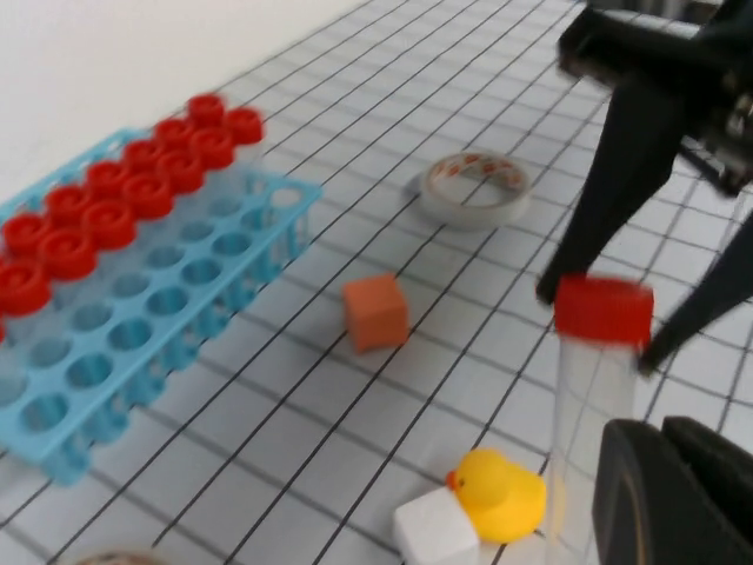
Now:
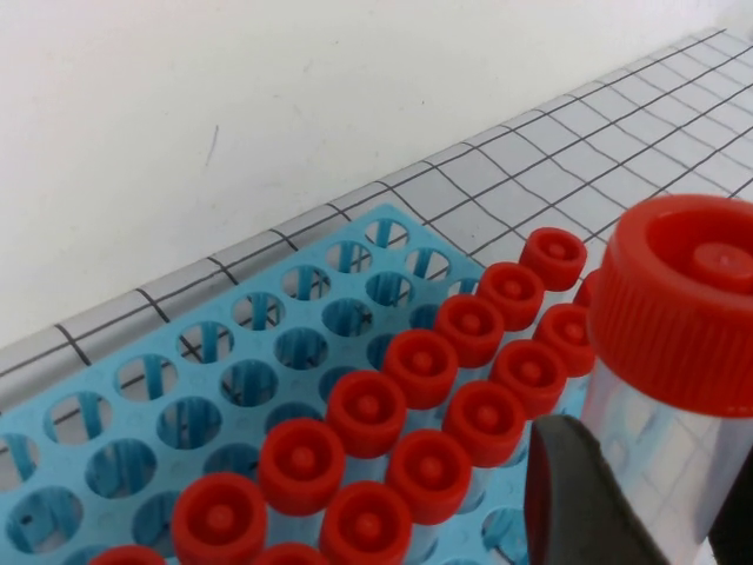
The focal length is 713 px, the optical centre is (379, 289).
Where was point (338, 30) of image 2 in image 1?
[51, 18]
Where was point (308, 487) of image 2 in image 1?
[31, 241]
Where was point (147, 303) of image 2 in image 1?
out of view
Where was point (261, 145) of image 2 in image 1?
[22, 113]
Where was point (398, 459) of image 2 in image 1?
[86, 217]
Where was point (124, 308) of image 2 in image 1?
out of view
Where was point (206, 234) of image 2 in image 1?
[2, 189]
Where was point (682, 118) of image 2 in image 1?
[378, 34]
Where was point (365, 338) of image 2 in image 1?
hidden
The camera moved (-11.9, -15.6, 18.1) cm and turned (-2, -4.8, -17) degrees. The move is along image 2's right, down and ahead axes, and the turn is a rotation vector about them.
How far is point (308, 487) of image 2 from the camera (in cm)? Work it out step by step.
Same point in image 1: (31, 241)
Lens distortion: small
With the camera's turn undone = (31, 241) rotated by (2, 4.8, 17) degrees = (131, 130)
Disparity in y = 130 - 487 = -357 px
Pixels from centre = 130 - 289 = -159 px
Depth = (focal length * move down - pixels from centre * move ahead) / disparity = (713 * (-15.6) - (-159) * 18.1) / (-357) = (-11122.8 - (-2877.9)) / (-357) = -8244.9 / (-357) = 23.1 cm
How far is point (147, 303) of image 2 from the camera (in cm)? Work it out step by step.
Same point in image 1: out of view, so can't triangulate
Estimated depth ~ 43.7 cm
